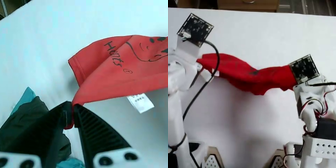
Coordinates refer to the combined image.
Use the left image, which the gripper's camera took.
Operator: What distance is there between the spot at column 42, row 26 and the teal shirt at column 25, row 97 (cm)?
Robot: 18 cm.
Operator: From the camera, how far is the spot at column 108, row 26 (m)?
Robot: 0.35 m.
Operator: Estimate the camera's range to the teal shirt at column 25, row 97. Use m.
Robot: 0.36 m.
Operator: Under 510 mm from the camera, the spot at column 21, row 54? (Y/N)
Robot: Y.
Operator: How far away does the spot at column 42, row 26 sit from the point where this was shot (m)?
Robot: 0.39 m.
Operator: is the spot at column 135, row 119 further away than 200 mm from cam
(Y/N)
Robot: Y.
